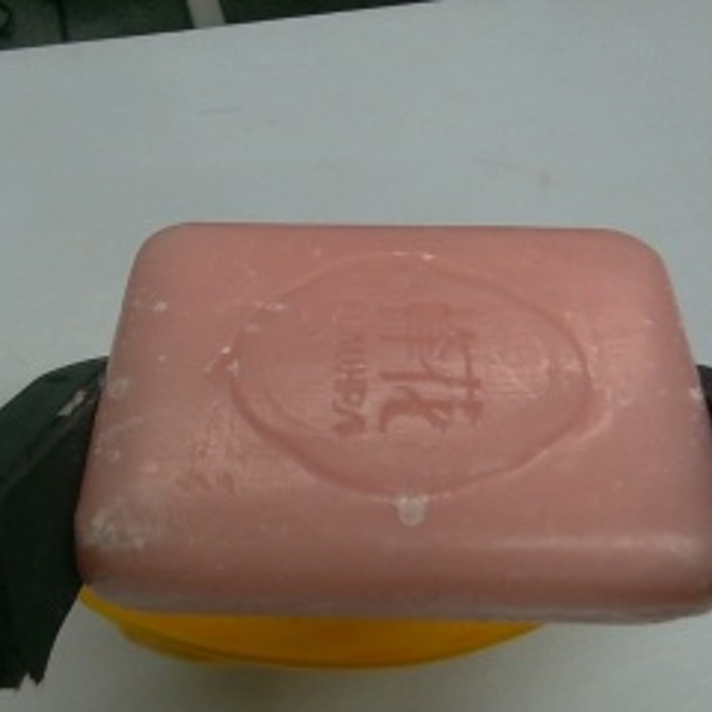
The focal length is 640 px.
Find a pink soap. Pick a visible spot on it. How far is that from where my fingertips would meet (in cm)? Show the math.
Where the fingertips would meet: pixel (379, 393), depth ≈ 11.2 cm
Pink soap: pixel (404, 437), depth ≈ 7.2 cm
Ahead = object depth − fingertip depth = 7.2 − 11.2 = -4.0 cm
Right of the fingertips ≈ -0.1 cm
Down from the fingertips ≈ 0.3 cm
Straight-line distance = √(ahead² + right² + down²) = √((-4.0)² + (-0.1)² + 0.3²) = 4.0 cm
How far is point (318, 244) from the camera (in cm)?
8.7
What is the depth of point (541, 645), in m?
0.162
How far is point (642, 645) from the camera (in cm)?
16.4
